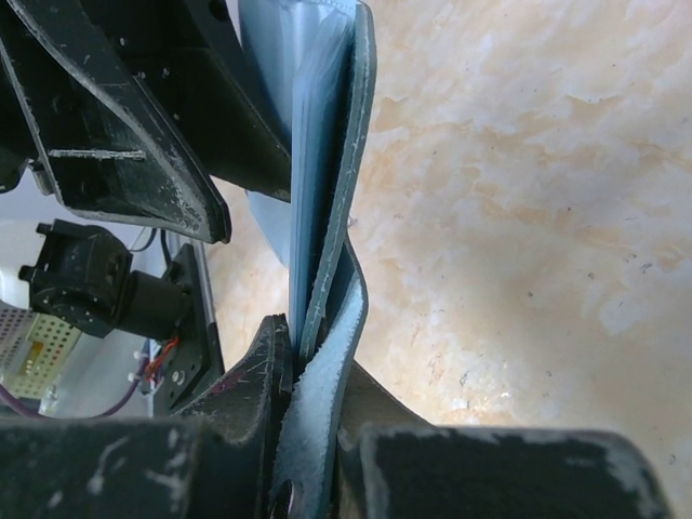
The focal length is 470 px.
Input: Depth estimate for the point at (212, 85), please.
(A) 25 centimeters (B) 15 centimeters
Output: (B)
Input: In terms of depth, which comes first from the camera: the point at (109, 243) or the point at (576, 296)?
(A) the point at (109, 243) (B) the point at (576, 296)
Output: (B)
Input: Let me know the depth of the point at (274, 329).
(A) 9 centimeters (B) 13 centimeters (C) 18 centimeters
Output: (B)
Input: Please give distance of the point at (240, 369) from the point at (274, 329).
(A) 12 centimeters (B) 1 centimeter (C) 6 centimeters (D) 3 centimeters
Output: (D)
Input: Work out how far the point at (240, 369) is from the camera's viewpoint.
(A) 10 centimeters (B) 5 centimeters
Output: (A)
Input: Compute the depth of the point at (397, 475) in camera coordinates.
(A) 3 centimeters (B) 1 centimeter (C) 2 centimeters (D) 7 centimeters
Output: (A)
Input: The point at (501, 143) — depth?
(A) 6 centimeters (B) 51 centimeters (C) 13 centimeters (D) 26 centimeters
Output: (D)
